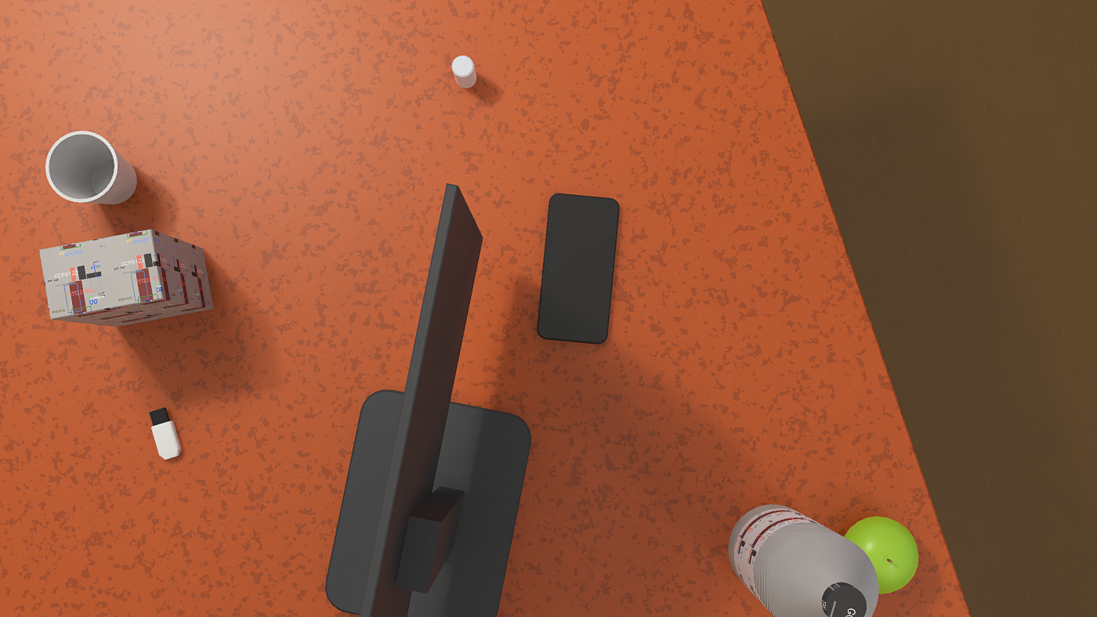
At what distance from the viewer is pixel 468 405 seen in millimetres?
1257

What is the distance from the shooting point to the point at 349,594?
4.089 ft

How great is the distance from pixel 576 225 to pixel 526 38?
0.195 m

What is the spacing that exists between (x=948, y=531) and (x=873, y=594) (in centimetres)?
121.0

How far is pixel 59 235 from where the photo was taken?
1275mm

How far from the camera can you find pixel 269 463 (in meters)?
1.263

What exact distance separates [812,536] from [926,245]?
1.250 meters

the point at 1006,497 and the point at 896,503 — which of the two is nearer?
the point at 896,503

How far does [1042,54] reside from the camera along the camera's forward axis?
2.182 meters

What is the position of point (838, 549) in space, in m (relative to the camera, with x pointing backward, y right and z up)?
(-1.010, 0.228, -0.189)

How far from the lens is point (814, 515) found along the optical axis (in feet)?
4.134

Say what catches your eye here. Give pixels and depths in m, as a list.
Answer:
- box [125,279]: 1.105 m
- plug [164,434]: 1.253 m

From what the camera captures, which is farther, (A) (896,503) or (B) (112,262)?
(A) (896,503)

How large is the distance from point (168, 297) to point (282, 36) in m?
0.316

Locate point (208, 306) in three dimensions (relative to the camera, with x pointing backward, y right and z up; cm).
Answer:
(-125.4, -33.1, 0.2)

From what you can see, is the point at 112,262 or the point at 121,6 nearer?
the point at 112,262

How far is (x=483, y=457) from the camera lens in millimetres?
1253

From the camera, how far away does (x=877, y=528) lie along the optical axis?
47.40 inches
